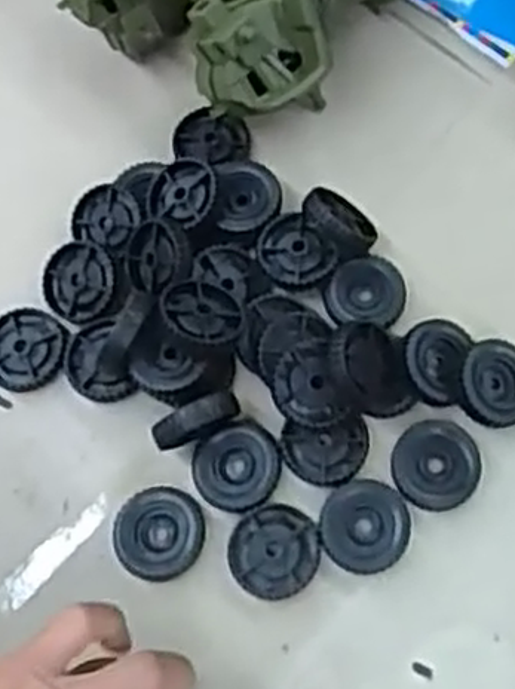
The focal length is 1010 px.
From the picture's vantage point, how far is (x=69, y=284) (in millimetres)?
562

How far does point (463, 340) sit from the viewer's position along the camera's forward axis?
20.50 inches

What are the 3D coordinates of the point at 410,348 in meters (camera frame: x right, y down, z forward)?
(0.080, 0.002, 0.521)

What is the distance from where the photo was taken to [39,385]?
0.56 m

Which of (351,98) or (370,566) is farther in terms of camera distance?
(351,98)

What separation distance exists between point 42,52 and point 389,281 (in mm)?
266

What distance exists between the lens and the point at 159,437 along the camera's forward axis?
1.680ft

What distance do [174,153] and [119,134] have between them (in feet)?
0.11

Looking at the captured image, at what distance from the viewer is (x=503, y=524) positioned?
506 mm

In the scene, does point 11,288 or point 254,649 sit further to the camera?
point 11,288

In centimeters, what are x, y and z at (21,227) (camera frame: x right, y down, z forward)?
(-13.2, -6.7, 57.4)

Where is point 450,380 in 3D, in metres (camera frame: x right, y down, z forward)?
(0.100, 0.018, 0.521)

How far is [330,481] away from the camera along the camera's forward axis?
0.52 meters

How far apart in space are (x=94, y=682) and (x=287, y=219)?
25.8 centimetres

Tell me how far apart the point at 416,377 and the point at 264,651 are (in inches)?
5.97

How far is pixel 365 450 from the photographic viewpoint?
1.708 feet

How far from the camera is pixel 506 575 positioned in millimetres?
499

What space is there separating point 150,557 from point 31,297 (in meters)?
0.16

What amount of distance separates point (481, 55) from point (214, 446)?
0.936 ft

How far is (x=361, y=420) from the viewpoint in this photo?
0.52m
